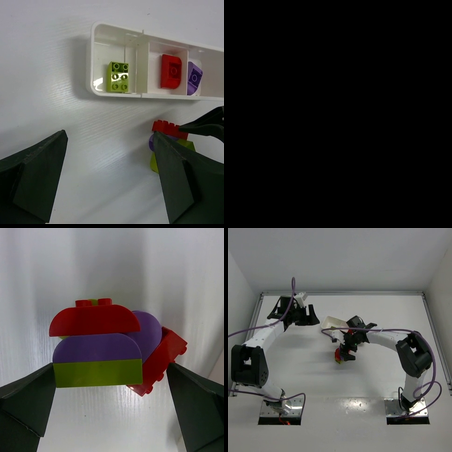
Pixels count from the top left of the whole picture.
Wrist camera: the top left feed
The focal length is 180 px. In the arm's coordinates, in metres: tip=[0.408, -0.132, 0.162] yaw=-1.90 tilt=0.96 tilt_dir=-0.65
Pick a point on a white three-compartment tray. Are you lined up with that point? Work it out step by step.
White three-compartment tray: at (160, 96)
Going straight down, the gripper lands at: (73, 125)
Offset right in the image: about 0.122 m
Offset up in the image: about 0.046 m
Image right, in the arm's axes = (cos(yaw), sin(yaw)) = (cos(-1.90), sin(-1.90)) = (-0.323, -0.946)
Image up, in the arm's axes = (-sin(yaw), cos(yaw)) = (0.946, -0.323)
Move = offset right * image right + offset up * image up = 0.122 * (-0.323, -0.946) + 0.046 * (0.946, -0.323) = (0.004, -0.130) m
Goal = tip + move = (0.408, -0.132) + (0.004, -0.130) = (0.412, -0.262) m
Length of the move = sqrt(0.004^2 + (-0.130)^2) = 0.130 m
Lined up (within 0.02 m)? 0.130 >= 0.02, so no
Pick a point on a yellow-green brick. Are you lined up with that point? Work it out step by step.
Yellow-green brick: at (118, 77)
Going straight down, the gripper lands at: (73, 125)
Offset right in the image: about 0.067 m
Offset up in the image: about 0.077 m
Image right, in the arm's axes = (cos(yaw), sin(yaw)) = (cos(-1.90), sin(-1.90)) = (-0.323, -0.946)
Image up, in the arm's axes = (-sin(yaw), cos(yaw)) = (0.946, -0.323)
Move = offset right * image right + offset up * image up = 0.067 * (-0.323, -0.946) + 0.077 * (0.946, -0.323) = (0.051, -0.088) m
Goal = tip + move = (0.408, -0.132) + (0.051, -0.088) = (0.459, -0.220) m
Length of the move = sqrt(0.051^2 + (-0.088)^2) = 0.102 m
Lined up (within 0.02 m)? 0.102 >= 0.02, so no
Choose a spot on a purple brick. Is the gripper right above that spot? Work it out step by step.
Purple brick: at (194, 77)
Going straight down, the gripper lands at: (73, 125)
Offset right in the image: about 0.233 m
Offset up in the image: about 0.090 m
Image right, in the arm's axes = (cos(yaw), sin(yaw)) = (cos(-1.90), sin(-1.90)) = (-0.323, -0.946)
Image up, in the arm's axes = (-sin(yaw), cos(yaw)) = (0.946, -0.323)
Move = offset right * image right + offset up * image up = 0.233 * (-0.323, -0.946) + 0.090 * (0.946, -0.323) = (0.010, -0.249) m
Goal = tip + move = (0.408, -0.132) + (0.010, -0.249) = (0.418, -0.381) m
Length of the move = sqrt(0.010^2 + (-0.249)^2) = 0.249 m
Lined up (within 0.02 m)? 0.249 >= 0.02, so no
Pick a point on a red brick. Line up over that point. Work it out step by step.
Red brick: at (171, 71)
Going straight down, the gripper lands at: (73, 125)
Offset right in the image: about 0.179 m
Offset up in the image: about 0.098 m
Image right, in the arm's axes = (cos(yaw), sin(yaw)) = (cos(-1.90), sin(-1.90)) = (-0.323, -0.946)
Image up, in the arm's axes = (-sin(yaw), cos(yaw)) = (0.946, -0.323)
Move = offset right * image right + offset up * image up = 0.179 * (-0.323, -0.946) + 0.098 * (0.946, -0.323) = (0.035, -0.201) m
Goal = tip + move = (0.408, -0.132) + (0.035, -0.201) = (0.443, -0.333) m
Length of the move = sqrt(0.035^2 + (-0.201)^2) = 0.204 m
Lined up before the move (within 0.02 m)? 0.204 >= 0.02, so no
